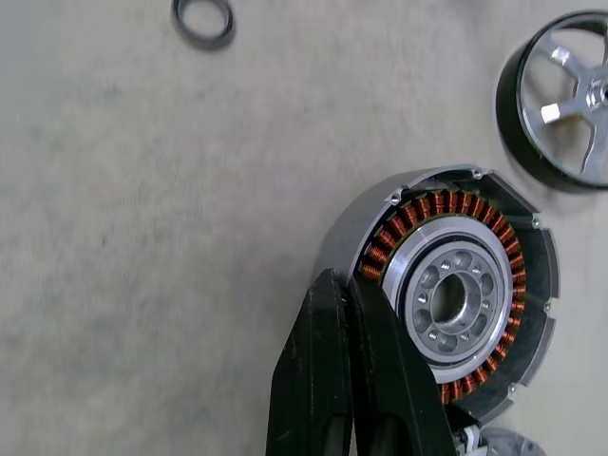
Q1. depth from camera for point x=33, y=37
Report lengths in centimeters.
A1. 10.8

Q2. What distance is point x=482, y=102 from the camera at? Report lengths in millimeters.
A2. 174

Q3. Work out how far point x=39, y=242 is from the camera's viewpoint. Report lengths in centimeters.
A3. 10.5

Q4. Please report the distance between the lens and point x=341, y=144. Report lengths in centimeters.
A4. 14.5

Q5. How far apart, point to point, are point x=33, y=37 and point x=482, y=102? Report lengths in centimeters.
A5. 17.6

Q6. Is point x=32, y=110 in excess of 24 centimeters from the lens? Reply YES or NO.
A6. NO

